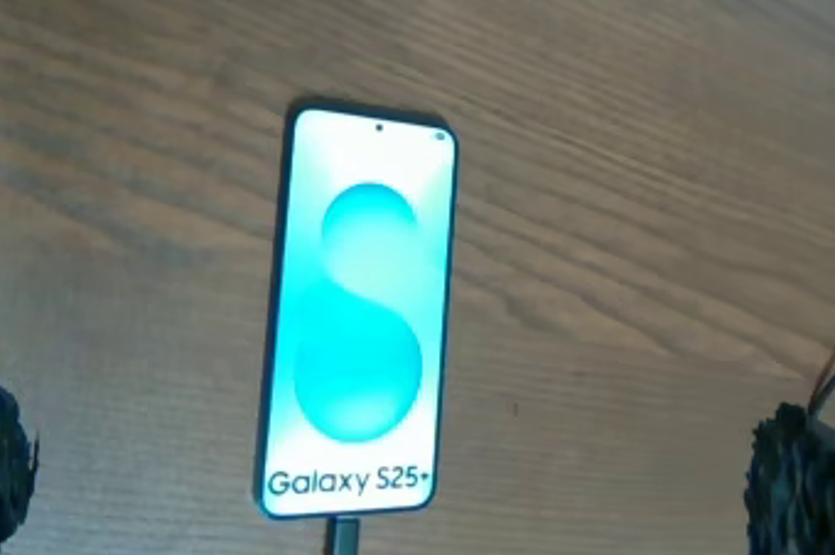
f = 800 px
In the real world, the longest dimension of the phone is about 0.16 metres.
The phone lies at roughly 0.32 metres from the camera.
